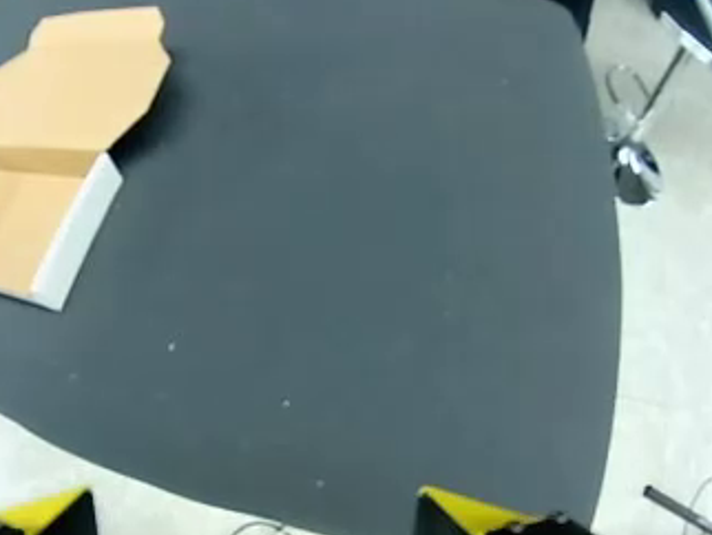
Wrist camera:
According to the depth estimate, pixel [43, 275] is 30.7 cm from the camera.
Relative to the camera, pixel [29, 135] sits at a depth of 36.5 cm.
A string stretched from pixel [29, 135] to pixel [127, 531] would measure 94.5 cm.
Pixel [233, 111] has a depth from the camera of 42.9 cm.
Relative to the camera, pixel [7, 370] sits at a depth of 31.0 cm.
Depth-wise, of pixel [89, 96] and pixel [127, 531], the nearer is pixel [89, 96].
